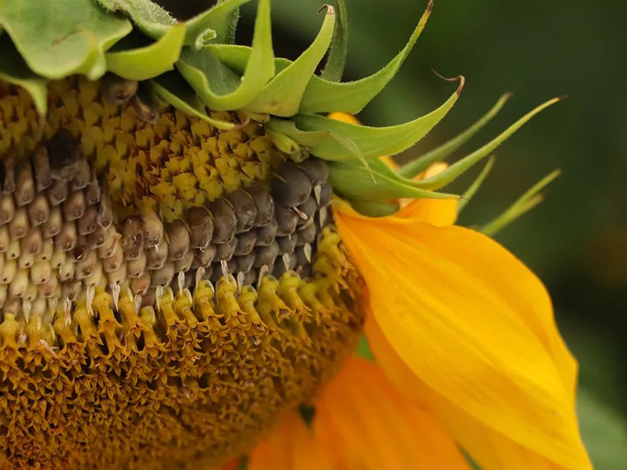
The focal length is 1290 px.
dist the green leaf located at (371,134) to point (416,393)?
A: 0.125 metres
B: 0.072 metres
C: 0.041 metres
B
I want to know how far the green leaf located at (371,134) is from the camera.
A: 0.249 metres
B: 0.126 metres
A
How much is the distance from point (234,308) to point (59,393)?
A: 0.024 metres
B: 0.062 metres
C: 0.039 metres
C
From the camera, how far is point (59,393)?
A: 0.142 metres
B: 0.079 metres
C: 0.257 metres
C
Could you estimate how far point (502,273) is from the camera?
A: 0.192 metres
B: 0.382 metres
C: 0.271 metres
C
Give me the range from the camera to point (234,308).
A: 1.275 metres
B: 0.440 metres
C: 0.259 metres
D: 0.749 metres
C
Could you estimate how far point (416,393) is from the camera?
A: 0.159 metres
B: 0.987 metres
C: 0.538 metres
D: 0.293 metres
D
